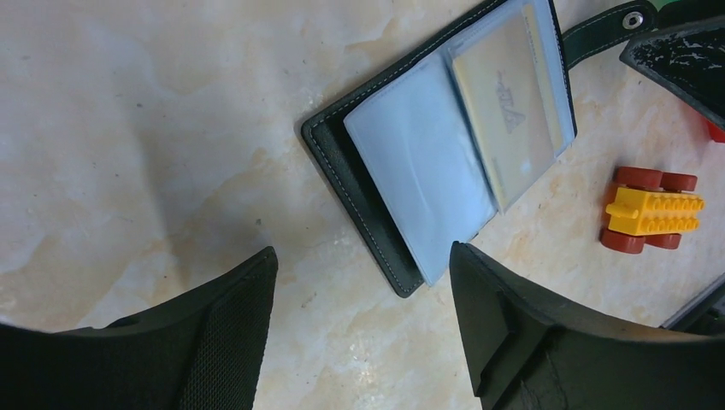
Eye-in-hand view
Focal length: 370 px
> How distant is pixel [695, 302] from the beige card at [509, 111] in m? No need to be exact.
0.43
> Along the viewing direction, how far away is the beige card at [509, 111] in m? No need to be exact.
0.19
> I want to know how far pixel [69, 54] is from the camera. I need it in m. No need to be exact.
0.11
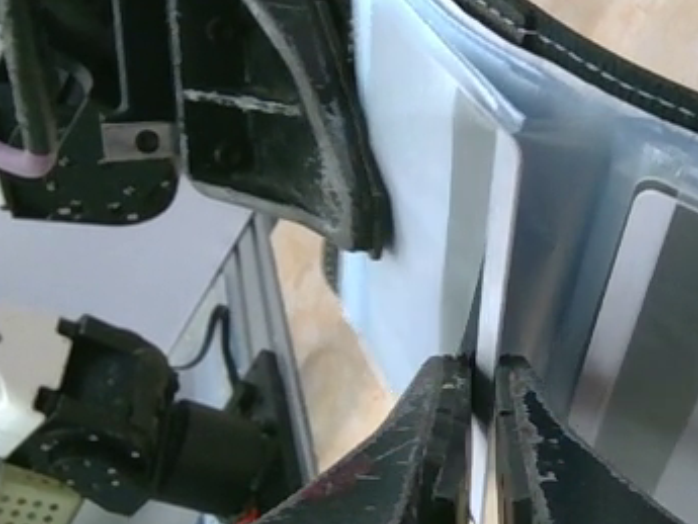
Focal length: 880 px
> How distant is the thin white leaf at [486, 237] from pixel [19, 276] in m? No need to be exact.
0.75
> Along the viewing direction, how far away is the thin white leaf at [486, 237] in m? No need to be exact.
0.14
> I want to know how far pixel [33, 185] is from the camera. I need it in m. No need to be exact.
0.35
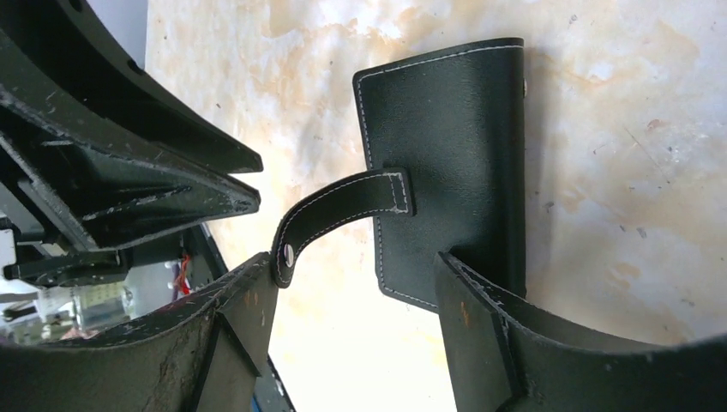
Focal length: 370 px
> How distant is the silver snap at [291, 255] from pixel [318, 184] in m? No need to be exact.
0.10
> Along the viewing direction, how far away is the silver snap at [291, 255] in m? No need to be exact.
0.14
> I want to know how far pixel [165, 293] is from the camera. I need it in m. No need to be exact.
0.55
